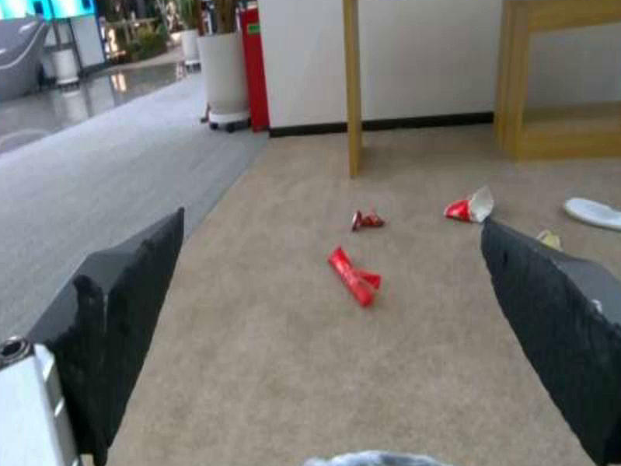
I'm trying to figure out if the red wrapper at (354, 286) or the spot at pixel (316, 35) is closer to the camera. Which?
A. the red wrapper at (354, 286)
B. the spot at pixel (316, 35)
A
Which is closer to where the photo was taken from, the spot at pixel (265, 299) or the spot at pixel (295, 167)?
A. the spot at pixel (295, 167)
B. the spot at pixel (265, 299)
B
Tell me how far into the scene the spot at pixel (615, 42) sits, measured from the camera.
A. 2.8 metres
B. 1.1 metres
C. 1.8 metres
C
